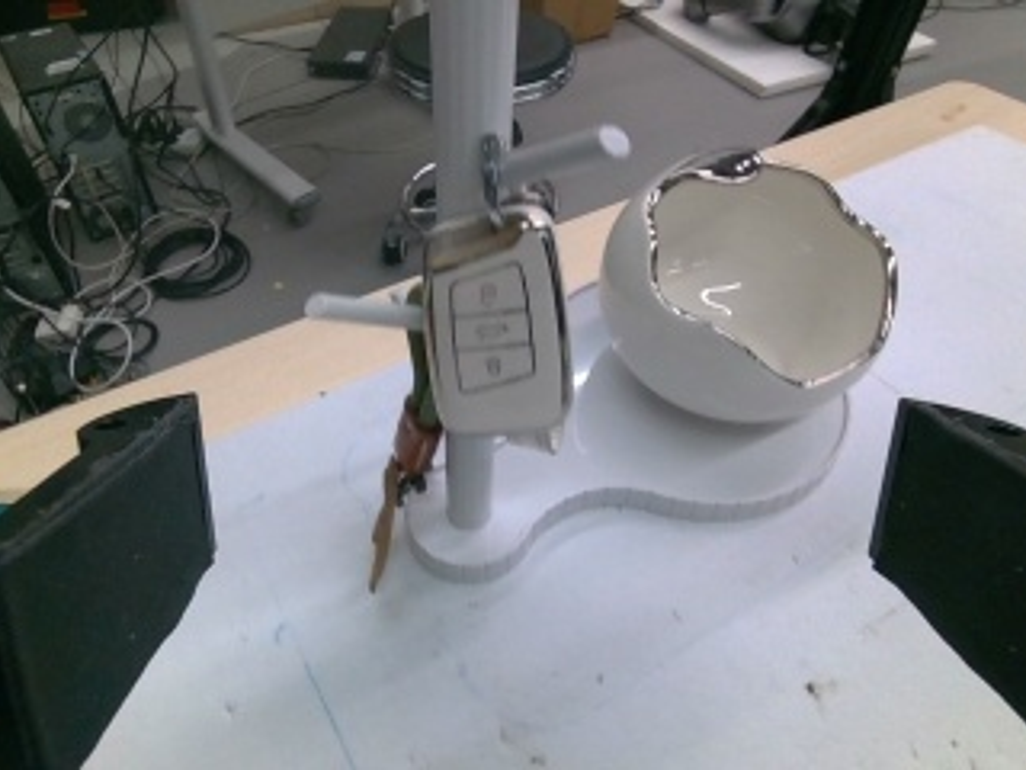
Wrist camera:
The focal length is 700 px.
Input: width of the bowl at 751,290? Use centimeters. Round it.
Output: Close to 12 cm.
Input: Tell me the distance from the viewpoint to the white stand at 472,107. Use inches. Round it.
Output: It's roughly 6 in from the lens.
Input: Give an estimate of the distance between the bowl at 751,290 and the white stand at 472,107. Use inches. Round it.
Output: 10 in or so.
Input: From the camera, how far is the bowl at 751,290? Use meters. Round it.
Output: Its depth is about 0.37 m.
